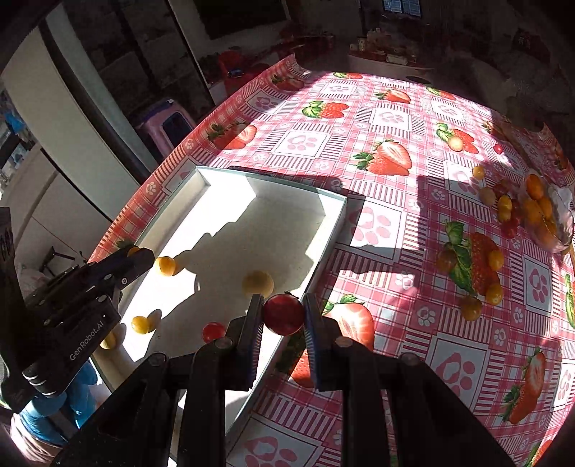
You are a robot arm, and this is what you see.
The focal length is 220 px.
Taking the spot at pixel (109,269) as the reference, the cloth near (434,158) is farther away by 115 mm.
The depth of the white shallow box near (202,179) is 290 mm.
The red tomato near (283,313) sits 105 mm from the camera.
